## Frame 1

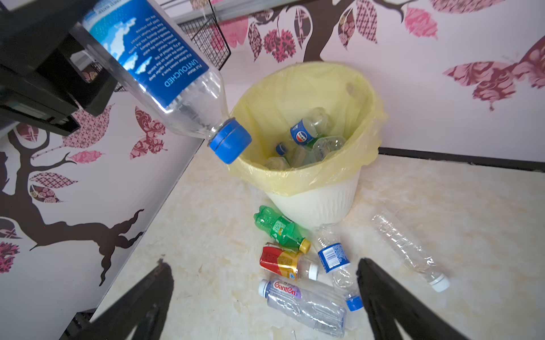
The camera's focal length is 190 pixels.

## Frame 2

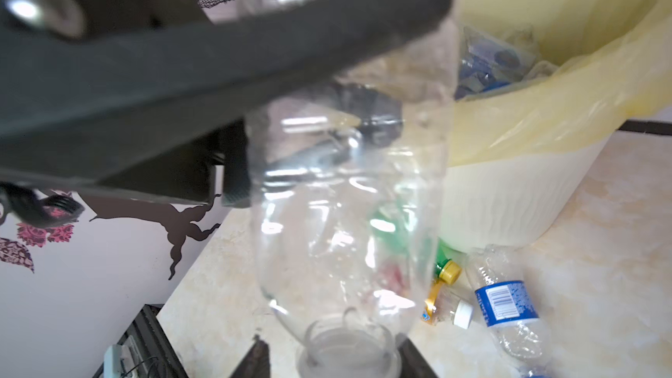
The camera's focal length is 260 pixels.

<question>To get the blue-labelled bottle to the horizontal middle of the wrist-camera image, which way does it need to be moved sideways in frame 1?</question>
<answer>right</answer>
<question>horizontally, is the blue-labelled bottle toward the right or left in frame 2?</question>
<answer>right</answer>
